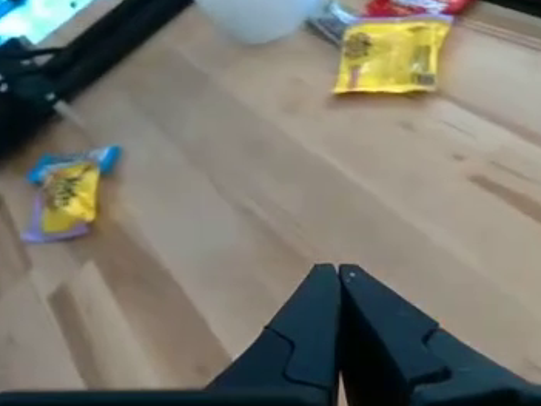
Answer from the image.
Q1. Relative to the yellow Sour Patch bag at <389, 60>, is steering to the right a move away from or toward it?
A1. toward

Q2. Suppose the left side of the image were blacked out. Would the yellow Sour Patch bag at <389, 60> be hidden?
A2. no

